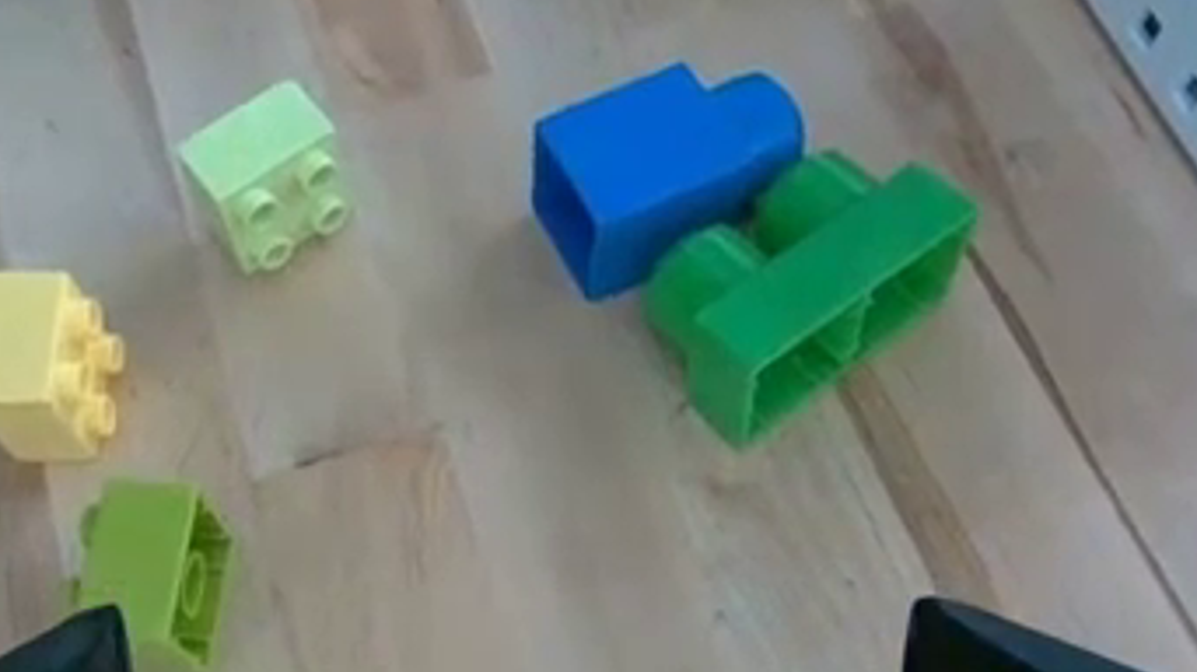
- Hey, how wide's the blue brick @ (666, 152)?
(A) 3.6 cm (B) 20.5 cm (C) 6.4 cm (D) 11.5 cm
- A
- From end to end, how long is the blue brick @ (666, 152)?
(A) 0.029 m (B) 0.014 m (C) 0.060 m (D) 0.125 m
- C
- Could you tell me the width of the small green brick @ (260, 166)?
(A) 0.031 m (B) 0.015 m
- A
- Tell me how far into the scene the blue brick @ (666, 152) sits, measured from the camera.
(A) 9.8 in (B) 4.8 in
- A
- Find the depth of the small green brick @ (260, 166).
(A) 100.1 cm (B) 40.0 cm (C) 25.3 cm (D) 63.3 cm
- C
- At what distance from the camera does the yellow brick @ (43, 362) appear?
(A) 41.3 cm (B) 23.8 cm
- B
